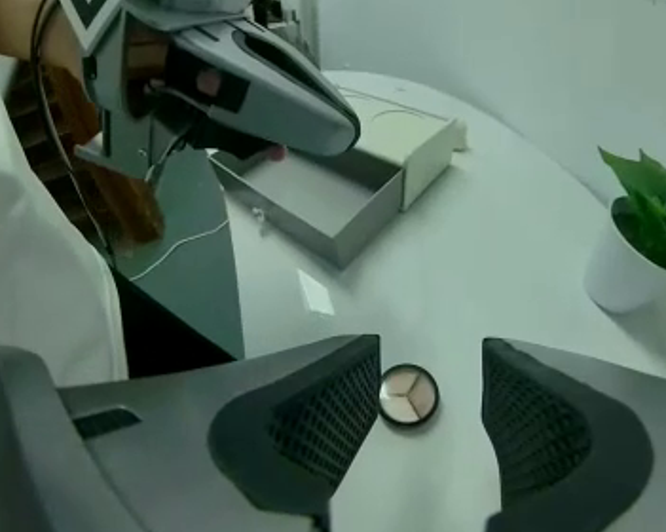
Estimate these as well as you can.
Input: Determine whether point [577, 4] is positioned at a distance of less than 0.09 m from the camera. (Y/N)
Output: N
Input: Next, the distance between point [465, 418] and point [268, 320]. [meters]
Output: ~0.200 m
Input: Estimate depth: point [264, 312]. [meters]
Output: 0.306 m or so.
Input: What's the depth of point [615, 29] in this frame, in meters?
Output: The camera is 0.176 m from point [615, 29].
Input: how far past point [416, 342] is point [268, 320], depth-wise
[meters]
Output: Point [268, 320] is farther by 0.040 m.
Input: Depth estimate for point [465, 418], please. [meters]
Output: Roughly 0.213 m.
